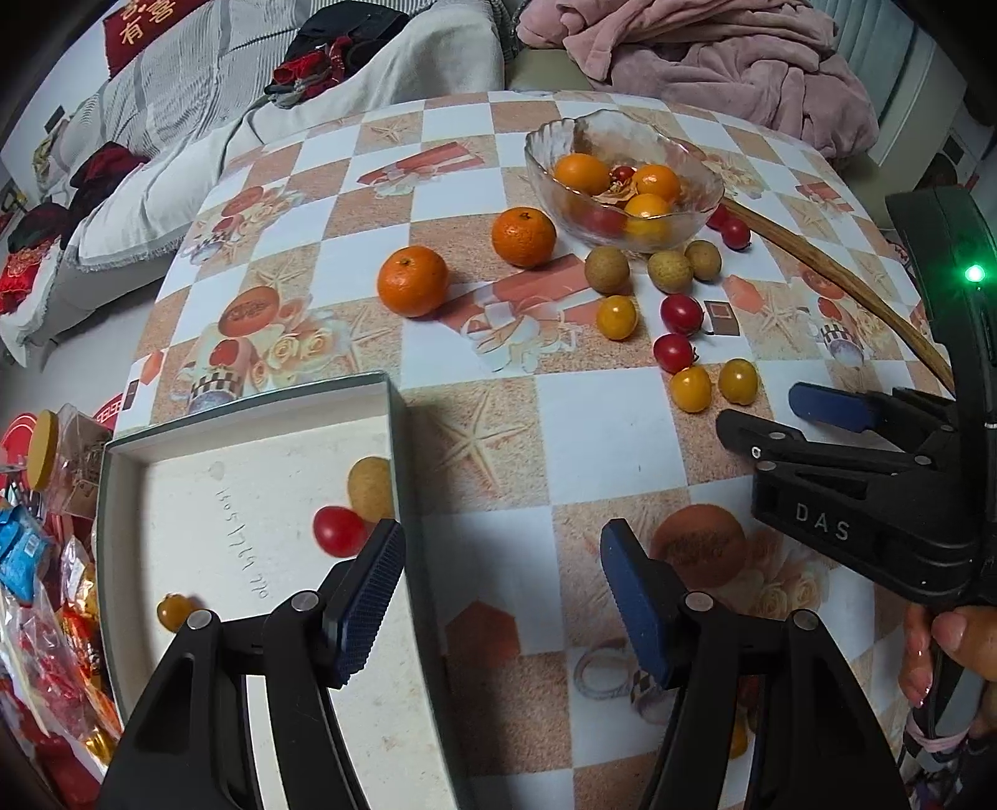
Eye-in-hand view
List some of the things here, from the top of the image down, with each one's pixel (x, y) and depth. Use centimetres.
- clear glass bowl: [617, 138]; 22.1 cm
- yellow cherry tomato: [641, 207]; 18.8 cm
- red cherry tomato: [602, 221]; 18.0 cm
- red cherry tomato: [734, 233]; 20.6 cm
- red cherry tomato: [681, 313]; 17.8 cm
- yellow cherry tomato: [616, 319]; 17.9 cm
- red cherry tomato: [673, 352]; 17.2 cm
- yellow cherry tomato: [738, 380]; 16.5 cm
- yellow cherry tomato: [690, 388]; 16.5 cm
- red cherry tomato: [340, 532]; 14.1 cm

